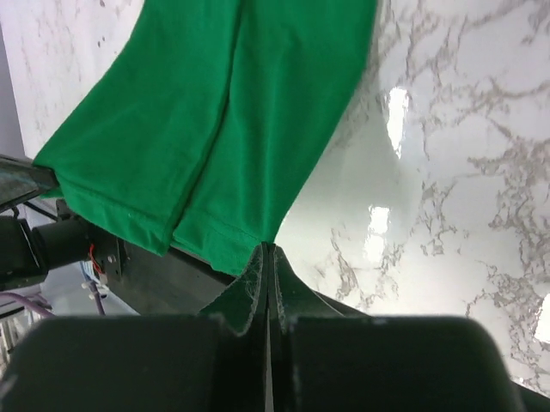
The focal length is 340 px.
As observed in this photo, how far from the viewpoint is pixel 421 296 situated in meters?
0.200

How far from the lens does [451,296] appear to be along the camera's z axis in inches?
7.43

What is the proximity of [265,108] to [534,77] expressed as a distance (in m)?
0.144

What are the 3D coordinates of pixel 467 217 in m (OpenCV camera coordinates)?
(0.102, 0.006, 0.175)

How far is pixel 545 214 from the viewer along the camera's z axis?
15.4 cm

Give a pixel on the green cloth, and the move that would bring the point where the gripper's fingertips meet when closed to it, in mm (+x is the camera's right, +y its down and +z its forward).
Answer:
(216, 112), offset (-40, -90, 95)

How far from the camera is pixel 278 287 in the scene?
0.310 ft

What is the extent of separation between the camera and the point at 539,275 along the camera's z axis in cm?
16.0

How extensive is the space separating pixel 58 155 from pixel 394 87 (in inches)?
8.93

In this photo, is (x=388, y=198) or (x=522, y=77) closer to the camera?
(x=522, y=77)

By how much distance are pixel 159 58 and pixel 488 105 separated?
0.237 meters

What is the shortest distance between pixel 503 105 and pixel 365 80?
0.232 ft

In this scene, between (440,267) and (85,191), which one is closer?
(440,267)

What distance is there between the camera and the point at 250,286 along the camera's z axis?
0.096m

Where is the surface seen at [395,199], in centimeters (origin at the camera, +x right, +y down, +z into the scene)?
(7.2, -0.4, 19.7)

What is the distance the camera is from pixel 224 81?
0.241m

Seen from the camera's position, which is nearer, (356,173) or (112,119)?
(356,173)

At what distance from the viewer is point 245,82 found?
23.2cm
